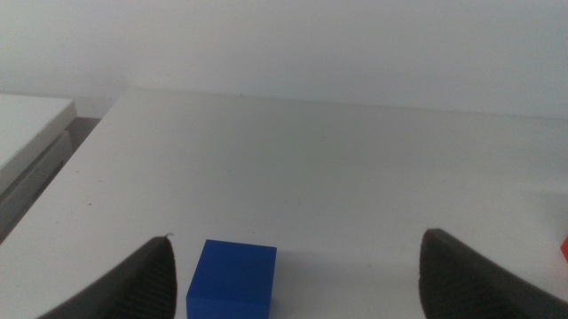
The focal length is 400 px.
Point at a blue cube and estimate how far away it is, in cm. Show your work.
Position in the image: (232, 279)
Opposite edges: (193, 278), (271, 287)
Size in pixels = √((271 - 193)² + (287 - 278)²) = 79 px
True size ≈ 5.0 cm
Depth = focal length × true size / size in pixels = 400 × 5.0 / 79 = 25.3 cm
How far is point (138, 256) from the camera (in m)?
0.10
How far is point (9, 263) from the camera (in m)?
0.32
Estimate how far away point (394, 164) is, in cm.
48.7
